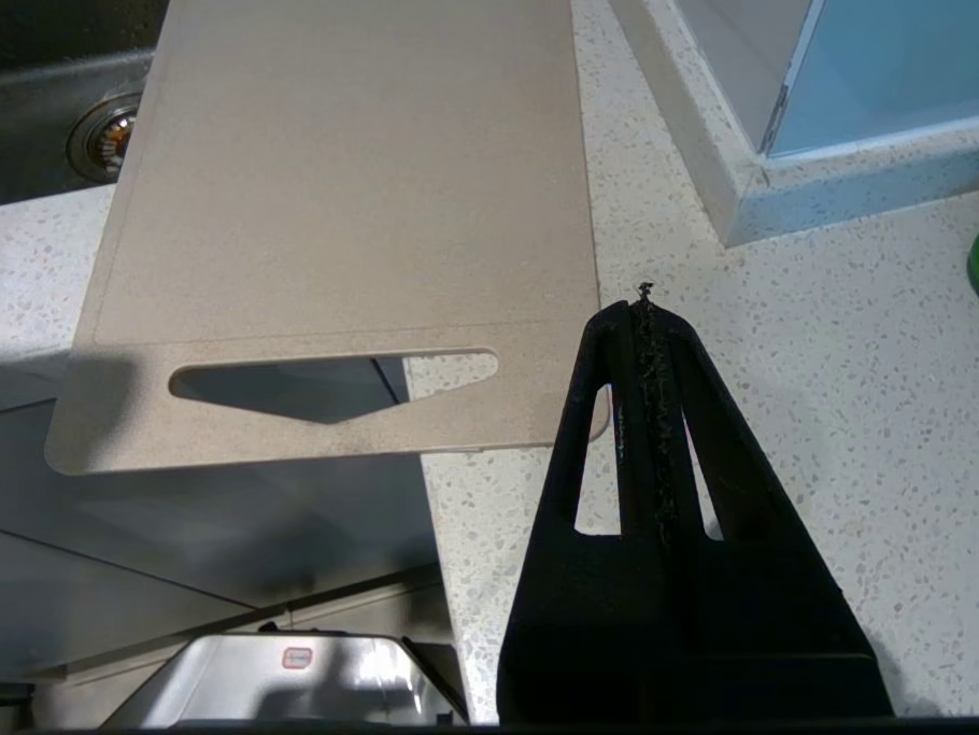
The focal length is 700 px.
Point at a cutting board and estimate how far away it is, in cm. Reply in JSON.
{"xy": [346, 220], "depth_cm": 36.8}
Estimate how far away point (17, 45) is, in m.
0.679
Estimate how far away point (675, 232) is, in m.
0.368
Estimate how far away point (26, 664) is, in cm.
89.1
